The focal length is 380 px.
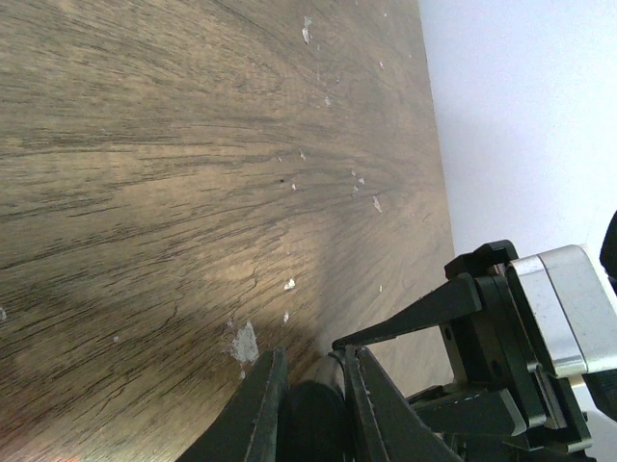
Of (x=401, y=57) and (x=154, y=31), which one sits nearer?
(x=154, y=31)

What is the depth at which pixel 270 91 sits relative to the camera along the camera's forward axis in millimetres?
192

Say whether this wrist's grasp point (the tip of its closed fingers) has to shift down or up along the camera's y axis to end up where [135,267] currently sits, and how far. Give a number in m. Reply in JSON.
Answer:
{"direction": "up", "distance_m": 0.025}

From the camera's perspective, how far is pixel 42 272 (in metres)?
0.09

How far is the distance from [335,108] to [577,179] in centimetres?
57.9

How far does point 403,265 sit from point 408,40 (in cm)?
34.8

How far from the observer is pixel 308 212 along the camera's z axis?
215 millimetres

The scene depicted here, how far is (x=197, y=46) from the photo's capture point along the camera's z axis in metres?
0.15

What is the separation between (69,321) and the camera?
0.311ft

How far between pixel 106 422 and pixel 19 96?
8.6 centimetres

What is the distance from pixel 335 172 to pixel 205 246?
13.4 centimetres

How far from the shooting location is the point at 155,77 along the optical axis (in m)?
0.13

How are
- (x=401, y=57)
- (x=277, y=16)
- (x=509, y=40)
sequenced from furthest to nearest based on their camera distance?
(x=509, y=40) → (x=401, y=57) → (x=277, y=16)

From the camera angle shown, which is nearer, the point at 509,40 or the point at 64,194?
the point at 64,194

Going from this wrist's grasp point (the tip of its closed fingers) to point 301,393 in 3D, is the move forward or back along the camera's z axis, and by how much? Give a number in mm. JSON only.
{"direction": "back", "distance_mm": 23}

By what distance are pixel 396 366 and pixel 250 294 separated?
213mm

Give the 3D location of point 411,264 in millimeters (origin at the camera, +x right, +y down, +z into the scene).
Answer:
(107, 32, 408)

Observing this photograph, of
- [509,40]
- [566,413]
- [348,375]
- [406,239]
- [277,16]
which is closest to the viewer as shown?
[348,375]

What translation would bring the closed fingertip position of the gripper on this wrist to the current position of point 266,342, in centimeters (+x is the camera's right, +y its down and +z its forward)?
(-2.1, 1.3, 7.2)

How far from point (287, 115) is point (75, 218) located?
0.13m

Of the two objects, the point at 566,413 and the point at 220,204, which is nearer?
the point at 220,204

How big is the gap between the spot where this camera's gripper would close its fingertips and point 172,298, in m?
0.06

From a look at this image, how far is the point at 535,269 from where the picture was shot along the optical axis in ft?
0.44

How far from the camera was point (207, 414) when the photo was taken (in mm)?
132

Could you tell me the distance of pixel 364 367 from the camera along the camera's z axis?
7.8cm

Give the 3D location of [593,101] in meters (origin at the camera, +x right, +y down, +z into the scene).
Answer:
(0.462, -0.219, 0.613)

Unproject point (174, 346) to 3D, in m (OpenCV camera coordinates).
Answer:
(-0.045, 0.036, 0.122)
